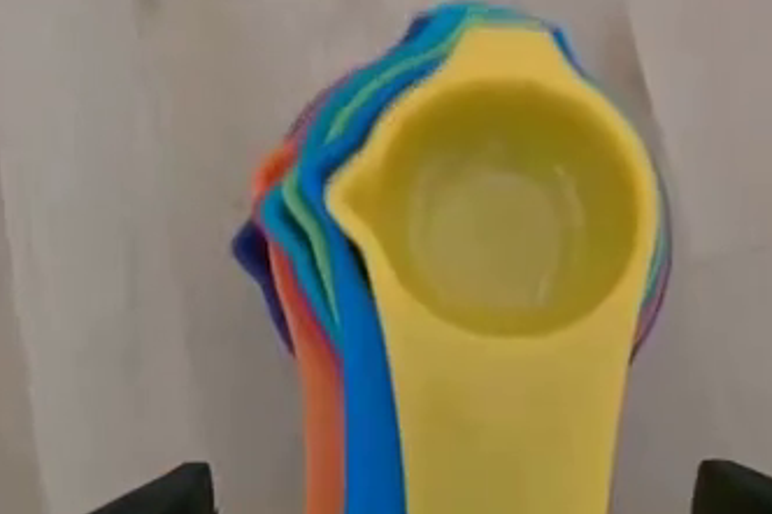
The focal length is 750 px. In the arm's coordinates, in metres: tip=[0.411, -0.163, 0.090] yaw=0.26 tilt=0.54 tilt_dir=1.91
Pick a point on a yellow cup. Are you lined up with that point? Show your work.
Yellow cup: pixel (505, 359)
Going straight down, the gripper lands at: (445, 487)
Gap right in the image ≈ 0.011 m
Gap up in the image ≈ 0.022 m
Image right, in the arm's axes = (cos(yaw), sin(yaw)) = (cos(0.26), sin(0.26)) = (0.966, 0.257)
Image up, in the arm's axes = (-sin(yaw), cos(yaw)) = (-0.257, 0.966)
Move = gap right × image right + gap up × image up = 0.011 × (0.966, 0.257) + 0.022 × (-0.257, 0.966) = (0.005, 0.024) m
Goal = tip + move = (0.411, -0.163) + (0.005, 0.024) = (0.416, -0.139) m
Distance to move = √(0.005² + 0.024²) = 0.025 m
Lined up (within 0.02 m)? 0.025 ≥ 0.02, so no
